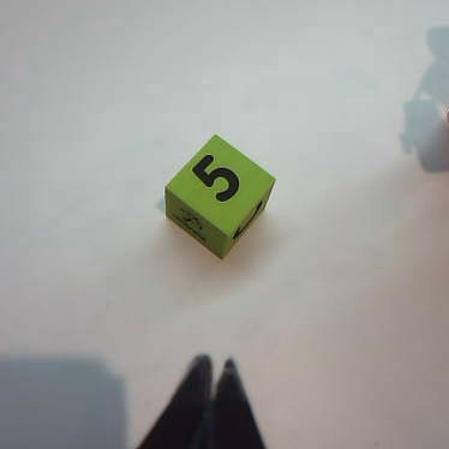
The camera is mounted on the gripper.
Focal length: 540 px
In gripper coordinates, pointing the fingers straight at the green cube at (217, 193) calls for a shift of 2.5 cm to the left and 10.3 cm down.
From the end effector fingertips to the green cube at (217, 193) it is 24.7 cm.
